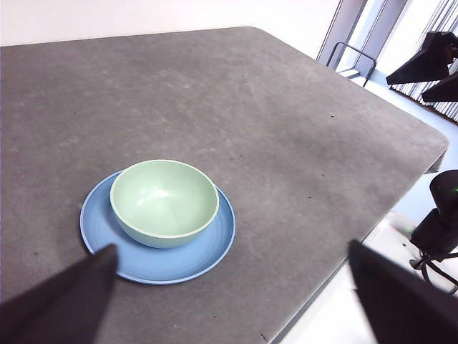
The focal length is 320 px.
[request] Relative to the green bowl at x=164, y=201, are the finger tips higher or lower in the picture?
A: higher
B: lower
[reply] B: lower
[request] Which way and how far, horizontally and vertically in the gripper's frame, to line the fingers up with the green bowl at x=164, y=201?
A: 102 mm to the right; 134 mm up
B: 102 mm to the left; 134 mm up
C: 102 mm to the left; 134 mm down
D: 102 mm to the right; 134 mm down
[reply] C: 102 mm to the left; 134 mm down
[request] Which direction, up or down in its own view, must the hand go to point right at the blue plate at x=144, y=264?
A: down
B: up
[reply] A: down
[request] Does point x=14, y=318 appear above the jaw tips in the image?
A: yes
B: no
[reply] B: no
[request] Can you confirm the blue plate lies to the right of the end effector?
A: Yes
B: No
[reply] B: No
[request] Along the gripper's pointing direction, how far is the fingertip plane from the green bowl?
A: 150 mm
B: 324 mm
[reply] B: 324 mm
